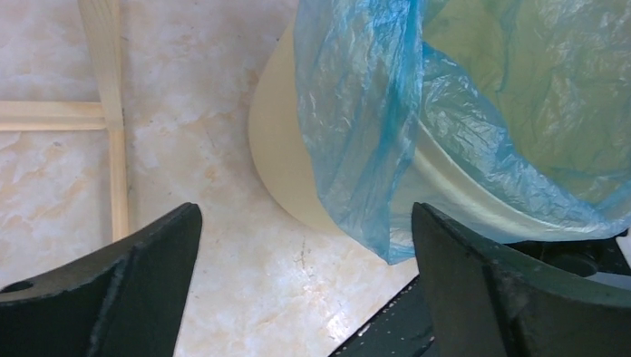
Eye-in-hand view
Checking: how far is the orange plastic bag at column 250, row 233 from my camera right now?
I don't see any orange plastic bag in this image.
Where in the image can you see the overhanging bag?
column 359, row 119
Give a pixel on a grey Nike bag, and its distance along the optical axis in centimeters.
This photo doesn't show any grey Nike bag.
